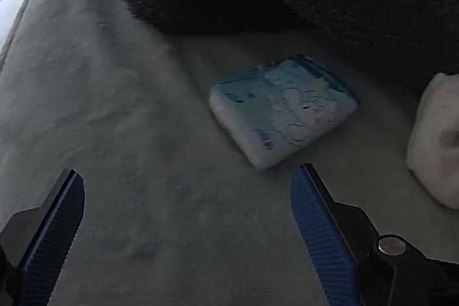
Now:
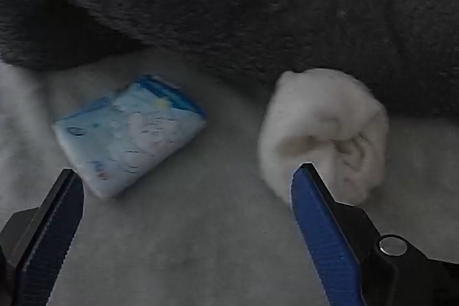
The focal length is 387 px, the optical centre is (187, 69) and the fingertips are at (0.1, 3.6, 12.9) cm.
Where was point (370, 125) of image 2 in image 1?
out of view
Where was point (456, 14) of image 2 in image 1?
out of view
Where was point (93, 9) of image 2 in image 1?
out of view
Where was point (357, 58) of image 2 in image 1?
out of view
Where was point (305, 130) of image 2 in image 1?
out of view
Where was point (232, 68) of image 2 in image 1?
[389, 61]
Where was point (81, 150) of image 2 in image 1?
[244, 117]
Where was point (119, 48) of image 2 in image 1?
[261, 25]
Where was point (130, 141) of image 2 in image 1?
[293, 115]
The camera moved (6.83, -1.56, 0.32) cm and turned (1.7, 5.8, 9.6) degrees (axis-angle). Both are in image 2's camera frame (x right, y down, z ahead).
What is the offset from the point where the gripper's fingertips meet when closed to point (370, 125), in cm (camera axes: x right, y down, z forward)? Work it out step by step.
In image 1: out of view, so can't triangulate
Depth ≈ 16.3 cm
Right of the camera ≈ 8.5 cm
Down from the camera ≈ 2.6 cm
From the fingertips = (right, down, depth) − fingertips = (8.5, 2.6, 16.3) − (0.1, 3.6, 12.9) = (8.4, -1.0, 3.4) cm
Between the fingers? no
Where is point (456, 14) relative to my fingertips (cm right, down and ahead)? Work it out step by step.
In image 1: out of view, so can't triangulate
Depth ≈ 15.7 cm
Right of the camera ≈ 13.4 cm
Down from the camera ≈ -2.8 cm
From the fingertips = (right, down, depth) − fingertips = (13.4, -2.8, 15.7) − (0.1, 3.6, 12.9) = (13.3, -6.4, 2.8) cm
Between the fingers? no
